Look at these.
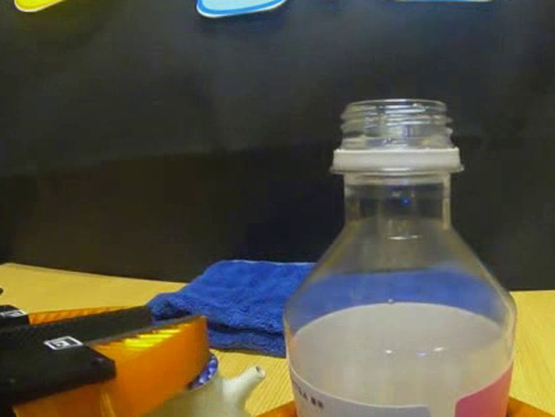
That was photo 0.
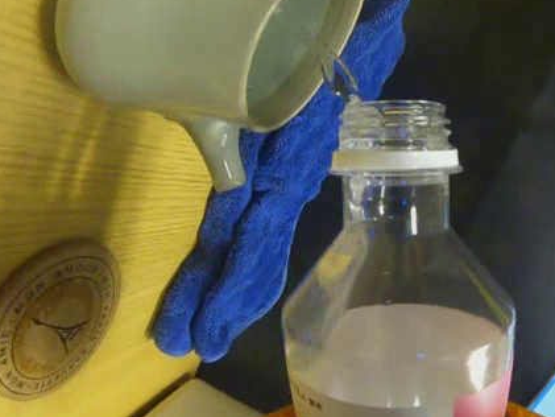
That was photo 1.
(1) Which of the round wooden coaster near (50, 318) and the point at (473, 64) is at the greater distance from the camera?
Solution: The point at (473, 64).
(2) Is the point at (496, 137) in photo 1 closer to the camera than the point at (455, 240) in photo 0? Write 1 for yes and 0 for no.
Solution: 0
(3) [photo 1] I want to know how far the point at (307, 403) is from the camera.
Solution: 3.6 in.
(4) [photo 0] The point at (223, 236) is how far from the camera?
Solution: 19.4 in.
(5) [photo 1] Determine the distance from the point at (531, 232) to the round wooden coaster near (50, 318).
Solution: 15.9 in.
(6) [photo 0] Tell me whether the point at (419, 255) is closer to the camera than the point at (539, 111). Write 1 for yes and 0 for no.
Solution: 1
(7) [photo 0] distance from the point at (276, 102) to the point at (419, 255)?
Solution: 15.0 in.
